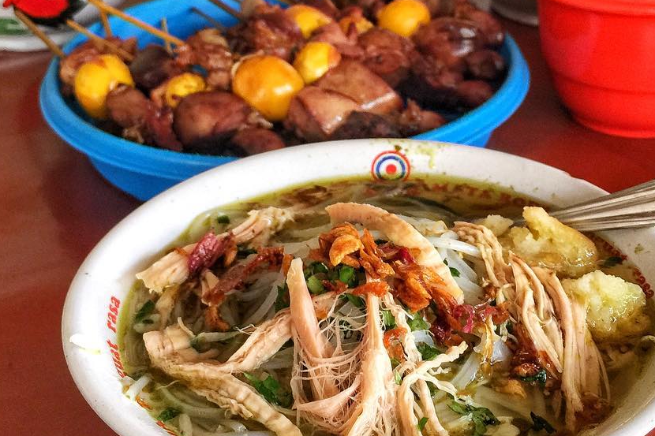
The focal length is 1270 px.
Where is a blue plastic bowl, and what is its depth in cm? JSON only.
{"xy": [176, 164], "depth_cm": 53.0}
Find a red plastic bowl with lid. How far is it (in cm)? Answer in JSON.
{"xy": [641, 23], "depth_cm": 57.6}
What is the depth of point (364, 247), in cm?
44.6
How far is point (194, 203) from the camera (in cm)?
48.0
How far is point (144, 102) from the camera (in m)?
0.579
